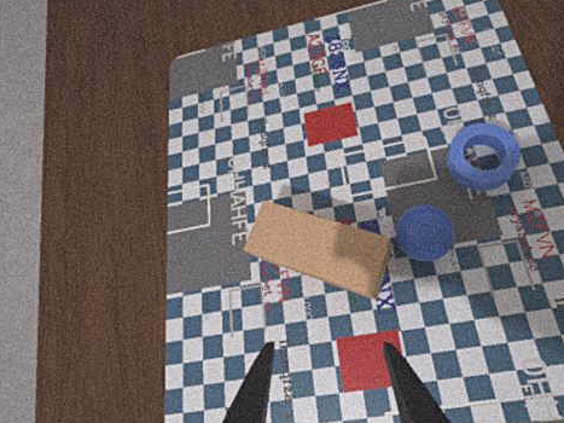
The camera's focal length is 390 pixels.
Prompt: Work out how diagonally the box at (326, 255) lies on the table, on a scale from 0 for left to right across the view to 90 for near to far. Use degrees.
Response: 22°.

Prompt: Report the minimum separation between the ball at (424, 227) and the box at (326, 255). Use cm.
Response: 0.5 centimetres.

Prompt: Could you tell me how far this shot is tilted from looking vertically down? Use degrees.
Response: 24°.

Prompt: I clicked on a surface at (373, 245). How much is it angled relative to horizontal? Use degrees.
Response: 0°.

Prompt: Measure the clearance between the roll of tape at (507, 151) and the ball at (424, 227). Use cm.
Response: 3.6 centimetres.

